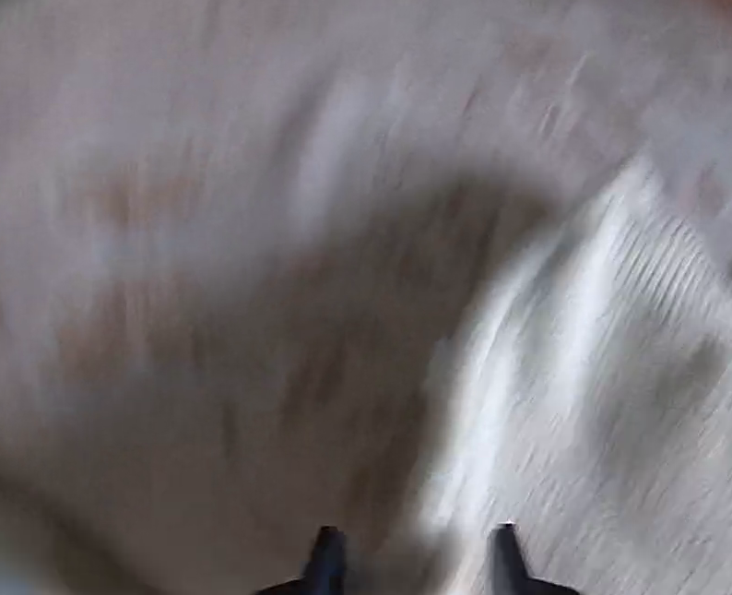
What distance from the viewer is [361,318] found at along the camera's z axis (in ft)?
0.75

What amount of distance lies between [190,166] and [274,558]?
6.94 inches

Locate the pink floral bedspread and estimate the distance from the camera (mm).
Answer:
(197, 144), 262 mm

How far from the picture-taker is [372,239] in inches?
9.92

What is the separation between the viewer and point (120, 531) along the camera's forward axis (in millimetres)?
165

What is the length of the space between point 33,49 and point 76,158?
118 millimetres

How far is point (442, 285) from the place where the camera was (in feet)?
0.80

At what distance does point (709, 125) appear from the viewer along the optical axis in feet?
1.35

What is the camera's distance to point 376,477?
0.19 meters

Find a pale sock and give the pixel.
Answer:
(677, 439)

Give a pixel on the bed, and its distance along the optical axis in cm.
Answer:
[123,182], 24.1 cm

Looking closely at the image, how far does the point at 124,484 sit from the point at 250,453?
0.05m

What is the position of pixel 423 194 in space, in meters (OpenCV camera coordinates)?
(0.027, -0.050, 0.273)

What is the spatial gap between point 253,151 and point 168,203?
0.05 metres

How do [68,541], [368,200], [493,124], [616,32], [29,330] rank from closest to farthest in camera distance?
[68,541], [29,330], [368,200], [493,124], [616,32]

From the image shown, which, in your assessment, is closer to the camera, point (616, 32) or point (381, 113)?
point (381, 113)

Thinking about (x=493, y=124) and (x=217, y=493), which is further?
(x=493, y=124)

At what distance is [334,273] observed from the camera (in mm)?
238

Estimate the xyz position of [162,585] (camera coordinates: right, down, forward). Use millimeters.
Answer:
(-68, 89, 158)

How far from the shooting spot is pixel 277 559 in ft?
0.56
